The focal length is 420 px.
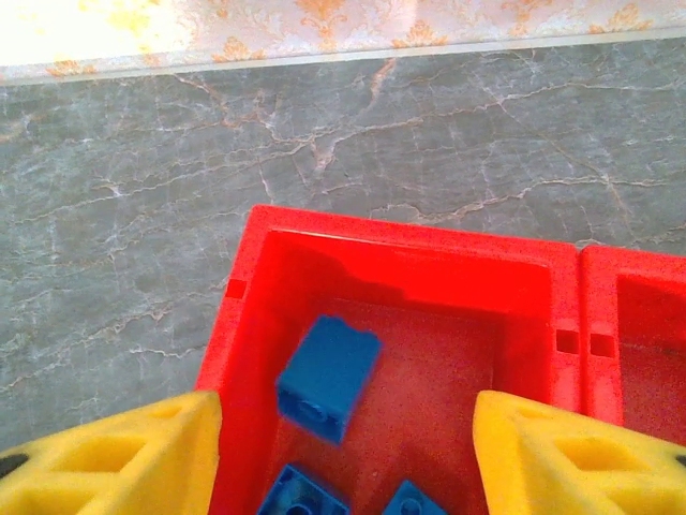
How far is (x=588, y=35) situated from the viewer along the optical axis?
0.290 metres

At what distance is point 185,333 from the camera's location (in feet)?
0.749

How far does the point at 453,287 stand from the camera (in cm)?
17.6

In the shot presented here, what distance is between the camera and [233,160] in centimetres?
27.2

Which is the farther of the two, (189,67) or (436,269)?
(189,67)

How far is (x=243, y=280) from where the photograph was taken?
0.494ft

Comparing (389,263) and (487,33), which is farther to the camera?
(487,33)

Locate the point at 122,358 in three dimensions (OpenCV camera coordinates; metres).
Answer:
(-0.122, 0.057, 0.226)

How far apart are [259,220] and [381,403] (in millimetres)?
107

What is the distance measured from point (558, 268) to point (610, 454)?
8.2cm

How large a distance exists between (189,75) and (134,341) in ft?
0.645

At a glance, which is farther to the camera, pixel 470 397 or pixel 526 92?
pixel 526 92

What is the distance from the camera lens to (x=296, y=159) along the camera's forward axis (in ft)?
0.876

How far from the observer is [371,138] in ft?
0.876

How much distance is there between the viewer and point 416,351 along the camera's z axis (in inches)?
8.23

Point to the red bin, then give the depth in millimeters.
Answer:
[407, 245], 151 millimeters

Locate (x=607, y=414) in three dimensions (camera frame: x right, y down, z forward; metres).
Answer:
(0.076, 0.047, 0.121)

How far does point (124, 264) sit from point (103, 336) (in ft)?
0.142
